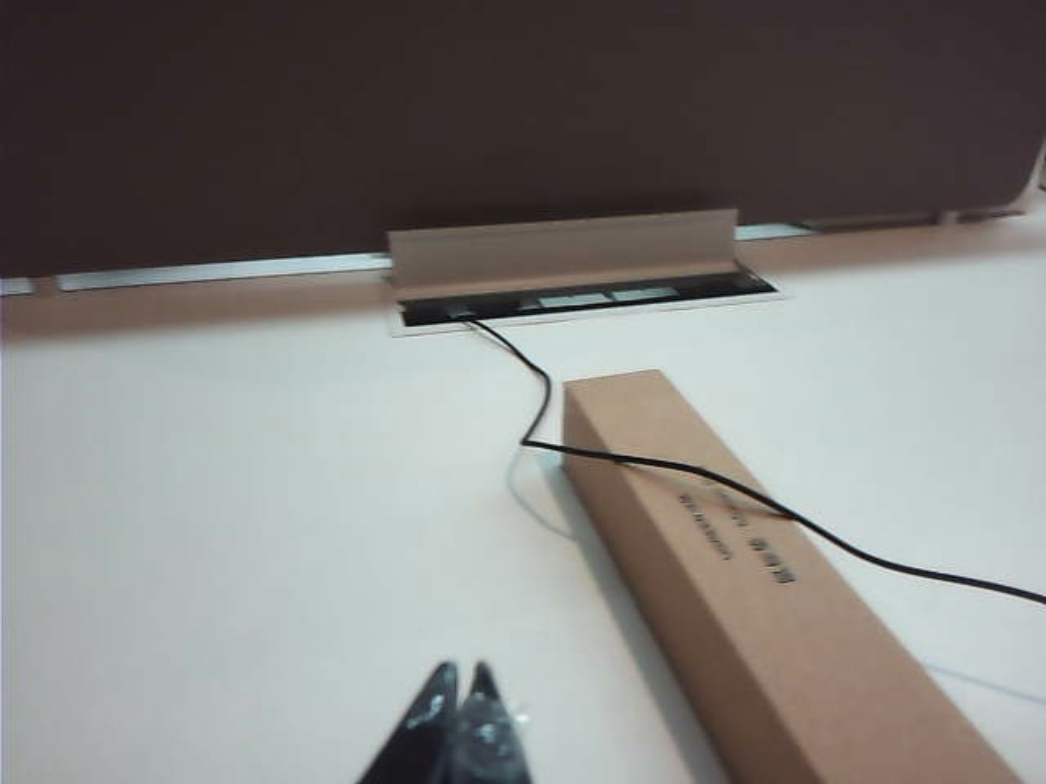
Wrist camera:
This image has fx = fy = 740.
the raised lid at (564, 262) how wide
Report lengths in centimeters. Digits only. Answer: 6.6
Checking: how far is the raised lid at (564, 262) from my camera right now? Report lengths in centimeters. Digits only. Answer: 78.0
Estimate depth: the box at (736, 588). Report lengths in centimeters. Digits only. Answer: 31.9
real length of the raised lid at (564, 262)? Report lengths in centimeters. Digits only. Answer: 37.1
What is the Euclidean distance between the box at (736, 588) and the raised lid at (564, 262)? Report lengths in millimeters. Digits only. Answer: 515
